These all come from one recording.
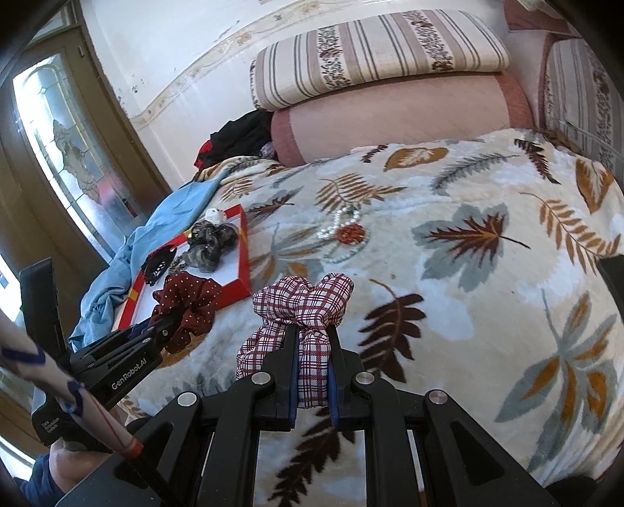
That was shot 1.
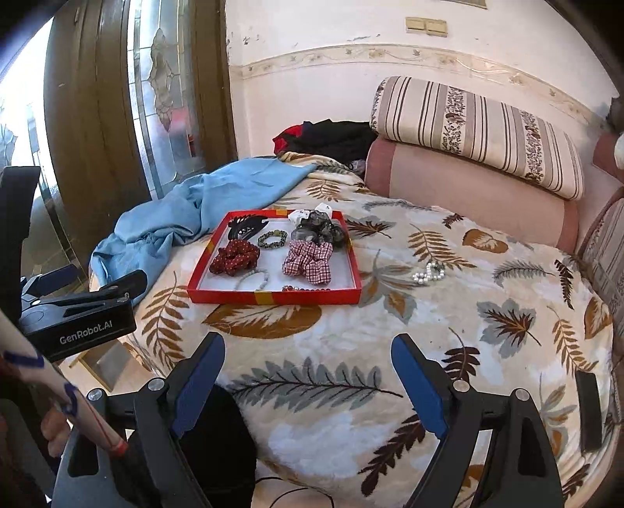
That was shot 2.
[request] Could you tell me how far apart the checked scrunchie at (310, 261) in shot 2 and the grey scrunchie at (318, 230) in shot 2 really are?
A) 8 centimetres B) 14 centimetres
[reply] A
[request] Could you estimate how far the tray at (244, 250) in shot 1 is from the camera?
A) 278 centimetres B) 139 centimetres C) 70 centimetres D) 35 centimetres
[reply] D
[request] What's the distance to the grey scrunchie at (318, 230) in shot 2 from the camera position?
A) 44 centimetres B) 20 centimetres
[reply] A
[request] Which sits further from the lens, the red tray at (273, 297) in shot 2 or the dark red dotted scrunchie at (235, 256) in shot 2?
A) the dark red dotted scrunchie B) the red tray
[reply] A
